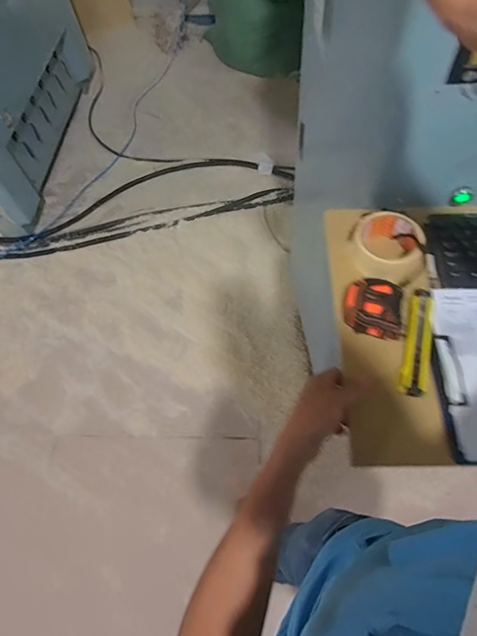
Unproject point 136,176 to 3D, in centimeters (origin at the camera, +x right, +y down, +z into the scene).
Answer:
(-56.0, -77.6, 216.8)

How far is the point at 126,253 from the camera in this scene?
197.4cm

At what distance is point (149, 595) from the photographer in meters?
1.453

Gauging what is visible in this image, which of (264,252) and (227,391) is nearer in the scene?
(227,391)

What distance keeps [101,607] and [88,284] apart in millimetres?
1302

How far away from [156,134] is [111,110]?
1.343ft

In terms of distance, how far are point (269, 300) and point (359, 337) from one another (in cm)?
125.6

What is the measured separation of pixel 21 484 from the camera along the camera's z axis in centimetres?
160.3

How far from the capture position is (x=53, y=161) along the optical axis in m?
2.270

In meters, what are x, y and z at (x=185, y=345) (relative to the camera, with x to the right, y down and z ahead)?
(-0.231, 0.118, 1.756)

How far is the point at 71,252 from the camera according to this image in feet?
6.500

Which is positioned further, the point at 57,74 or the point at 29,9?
the point at 57,74

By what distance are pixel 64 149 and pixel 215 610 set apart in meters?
2.540

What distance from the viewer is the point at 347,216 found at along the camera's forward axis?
633mm

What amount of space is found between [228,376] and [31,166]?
1421 mm

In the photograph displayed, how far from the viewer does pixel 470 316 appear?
0.537 meters

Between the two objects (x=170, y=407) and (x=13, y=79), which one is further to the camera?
(x=13, y=79)

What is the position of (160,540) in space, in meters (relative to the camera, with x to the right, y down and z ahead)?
(-0.285, 0.819, 1.508)

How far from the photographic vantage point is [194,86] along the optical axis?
2567 mm

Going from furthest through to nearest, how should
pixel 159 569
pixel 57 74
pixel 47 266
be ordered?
pixel 57 74 > pixel 47 266 > pixel 159 569

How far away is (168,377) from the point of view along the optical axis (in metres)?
1.684

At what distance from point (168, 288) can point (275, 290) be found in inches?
19.55

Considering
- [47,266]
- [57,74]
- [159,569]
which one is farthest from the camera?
[57,74]
